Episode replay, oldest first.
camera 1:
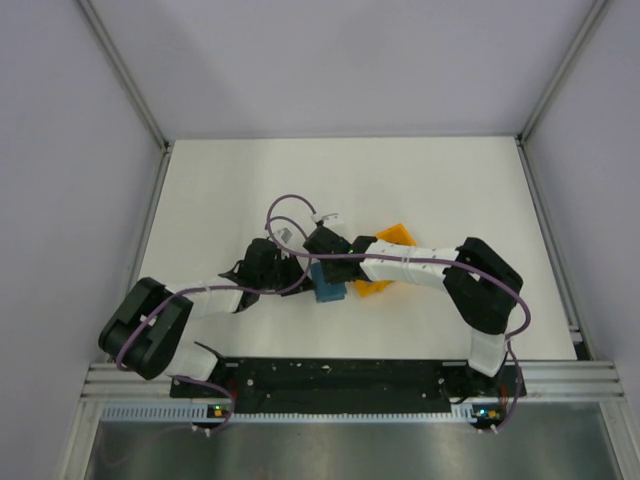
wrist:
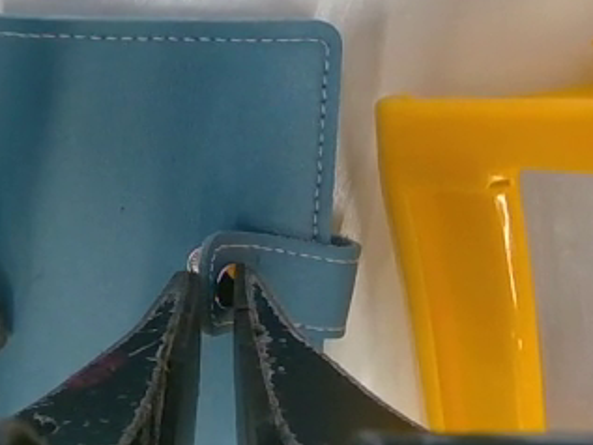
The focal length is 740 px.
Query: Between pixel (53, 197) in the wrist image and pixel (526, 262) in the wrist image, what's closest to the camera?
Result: pixel (526, 262) in the wrist image
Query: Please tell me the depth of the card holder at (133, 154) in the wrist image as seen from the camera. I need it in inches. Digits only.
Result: 5.9
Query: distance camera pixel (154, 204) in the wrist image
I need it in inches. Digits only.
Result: 6.1
